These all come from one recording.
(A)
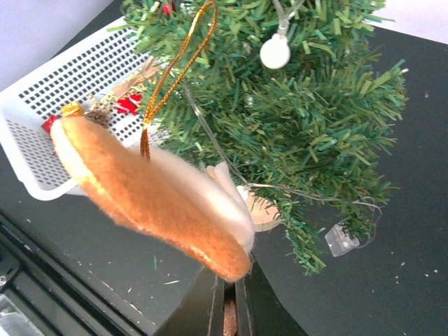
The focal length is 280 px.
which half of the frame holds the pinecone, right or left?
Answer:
left
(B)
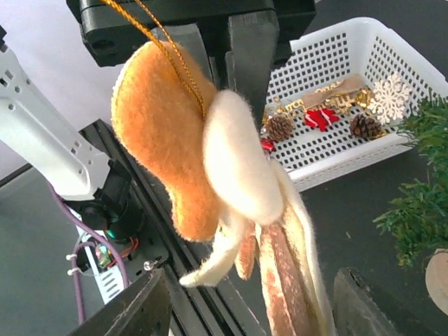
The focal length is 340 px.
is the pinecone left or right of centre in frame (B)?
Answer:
right
